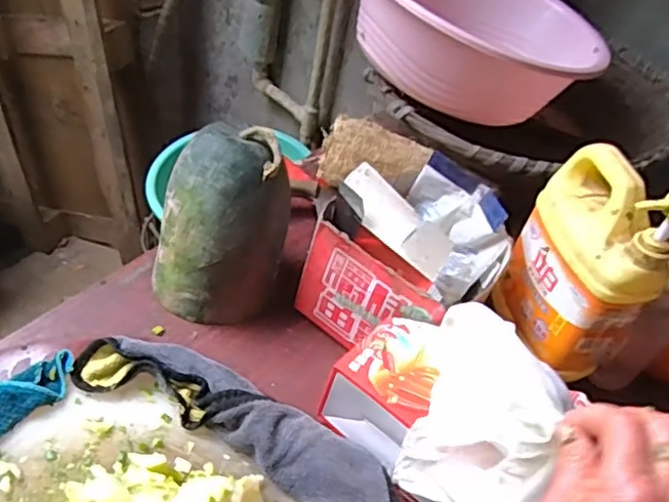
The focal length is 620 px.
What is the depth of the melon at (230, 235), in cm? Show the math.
Edges: (235, 127), (204, 324)
Real size ~ 21.6 cm
Apparent size = sqrt((235 - 204)**2 + (324 - 127)**2) = 199 px
Depth = focal length * real size / apparent size = 620 * 21.6 / 199 = 67.3 cm
